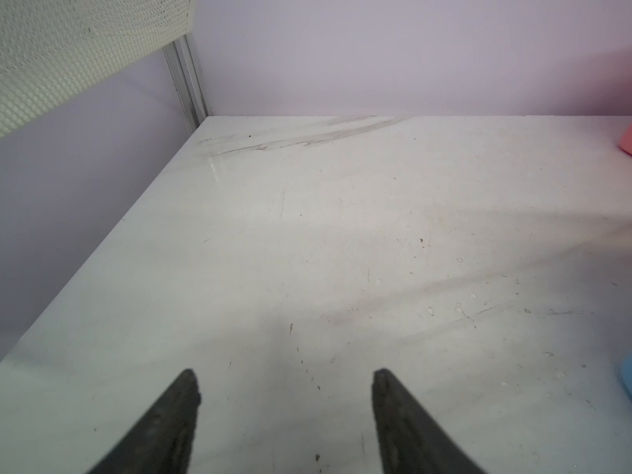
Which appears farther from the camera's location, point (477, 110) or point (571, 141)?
point (477, 110)

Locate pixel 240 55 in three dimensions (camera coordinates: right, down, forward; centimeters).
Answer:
(-11.9, -26.4, 39.8)

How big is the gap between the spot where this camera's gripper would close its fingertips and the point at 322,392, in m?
0.076

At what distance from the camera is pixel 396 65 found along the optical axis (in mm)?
380

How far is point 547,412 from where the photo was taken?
0.512ft

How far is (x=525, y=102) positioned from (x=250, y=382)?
0.470 m

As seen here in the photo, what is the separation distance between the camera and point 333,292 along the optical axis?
0.205 meters

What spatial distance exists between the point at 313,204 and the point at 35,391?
24.8 cm

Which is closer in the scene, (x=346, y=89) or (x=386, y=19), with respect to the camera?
(x=386, y=19)

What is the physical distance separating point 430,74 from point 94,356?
472 mm

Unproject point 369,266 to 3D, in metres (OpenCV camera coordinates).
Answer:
(0.042, 0.022, 0.220)

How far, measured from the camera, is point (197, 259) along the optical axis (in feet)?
0.749

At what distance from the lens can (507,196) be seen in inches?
10.73

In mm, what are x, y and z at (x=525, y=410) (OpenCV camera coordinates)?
(112, 88, 157)

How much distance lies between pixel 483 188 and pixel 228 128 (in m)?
0.345

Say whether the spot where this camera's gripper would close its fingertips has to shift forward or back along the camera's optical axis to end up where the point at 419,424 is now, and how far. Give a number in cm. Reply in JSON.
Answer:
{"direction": "back", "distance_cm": 2.3}

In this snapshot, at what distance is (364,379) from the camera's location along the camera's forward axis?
166 mm

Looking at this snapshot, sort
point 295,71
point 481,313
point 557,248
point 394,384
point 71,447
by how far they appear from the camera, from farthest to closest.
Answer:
point 295,71
point 557,248
point 481,313
point 71,447
point 394,384

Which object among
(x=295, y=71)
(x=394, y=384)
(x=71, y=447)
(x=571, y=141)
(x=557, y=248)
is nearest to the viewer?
(x=394, y=384)

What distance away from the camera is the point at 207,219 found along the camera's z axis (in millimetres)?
263

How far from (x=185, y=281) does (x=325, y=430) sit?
146mm

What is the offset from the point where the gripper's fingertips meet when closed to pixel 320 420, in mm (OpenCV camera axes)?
(11, 47, 56)

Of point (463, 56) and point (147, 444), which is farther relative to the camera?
point (463, 56)

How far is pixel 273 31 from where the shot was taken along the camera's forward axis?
374mm

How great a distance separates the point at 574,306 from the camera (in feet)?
0.645

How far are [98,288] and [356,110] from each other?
407mm

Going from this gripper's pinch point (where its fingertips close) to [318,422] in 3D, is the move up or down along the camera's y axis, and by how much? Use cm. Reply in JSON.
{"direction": "down", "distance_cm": 4.8}
